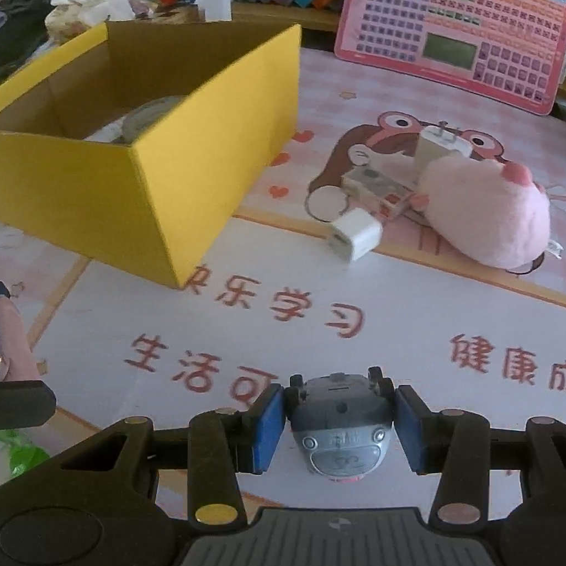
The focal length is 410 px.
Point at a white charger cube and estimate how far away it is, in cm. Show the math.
Pixel: (355, 233)
Endpoints: (332, 249), (376, 219)
Span in pixels = √((376 - 332)² + (249 - 219)²) = 53 px
Real span ≈ 3.8 cm
Depth = focal length × real span / span in pixels = 410 × 3.8 / 53 = 29.4 cm
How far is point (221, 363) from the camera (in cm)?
24.3
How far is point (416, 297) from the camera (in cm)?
28.4
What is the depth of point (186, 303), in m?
0.27
